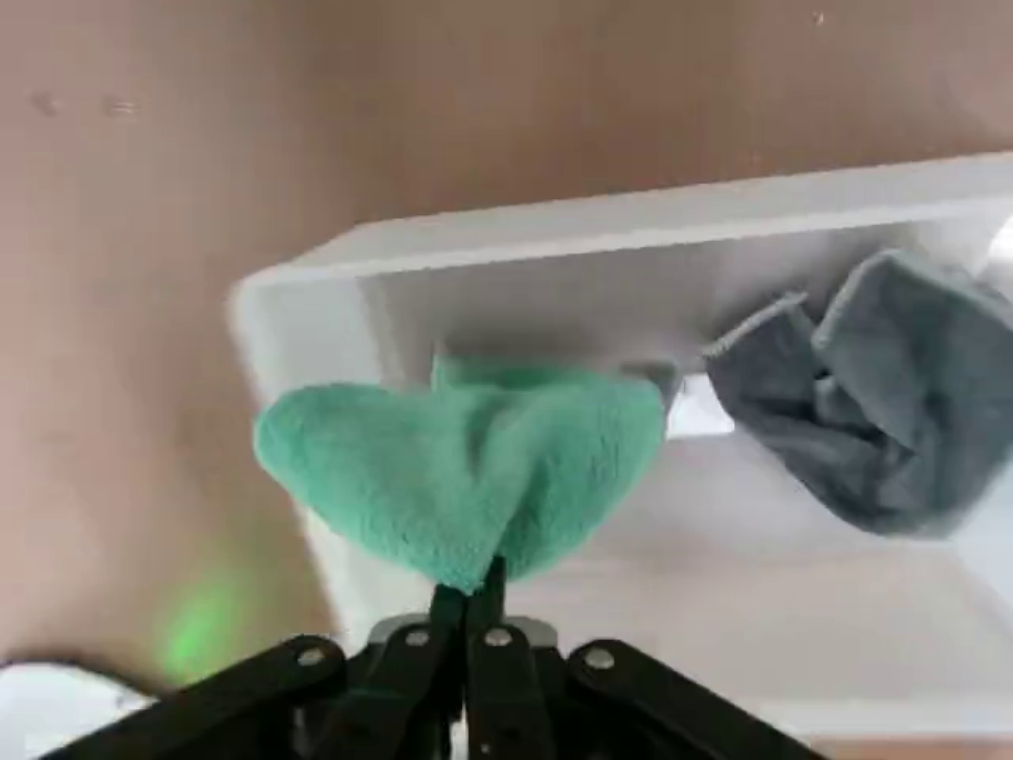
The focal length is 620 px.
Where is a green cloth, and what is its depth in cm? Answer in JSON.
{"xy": [508, 459], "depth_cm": 16.8}
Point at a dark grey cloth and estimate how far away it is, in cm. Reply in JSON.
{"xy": [884, 402], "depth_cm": 27.4}
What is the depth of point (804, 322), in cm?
28.1
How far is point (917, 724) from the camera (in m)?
0.278
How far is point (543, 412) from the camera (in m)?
0.182
